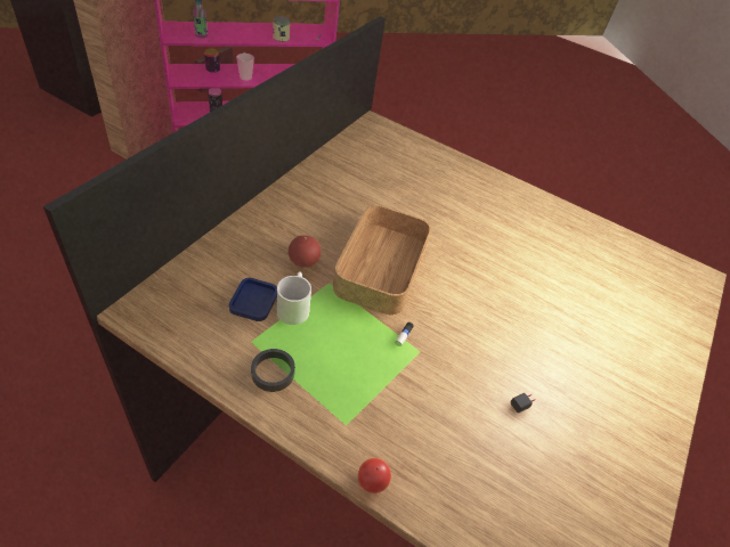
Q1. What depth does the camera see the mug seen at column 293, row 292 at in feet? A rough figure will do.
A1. 4

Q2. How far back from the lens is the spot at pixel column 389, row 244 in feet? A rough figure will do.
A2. 5

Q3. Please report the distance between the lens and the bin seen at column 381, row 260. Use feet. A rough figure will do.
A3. 5

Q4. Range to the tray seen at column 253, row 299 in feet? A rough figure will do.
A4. 4

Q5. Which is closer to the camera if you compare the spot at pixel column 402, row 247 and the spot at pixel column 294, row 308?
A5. spot at pixel column 294, row 308

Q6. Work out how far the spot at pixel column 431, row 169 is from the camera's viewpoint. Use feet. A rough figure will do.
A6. 6

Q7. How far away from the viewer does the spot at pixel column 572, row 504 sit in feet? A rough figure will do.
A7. 4

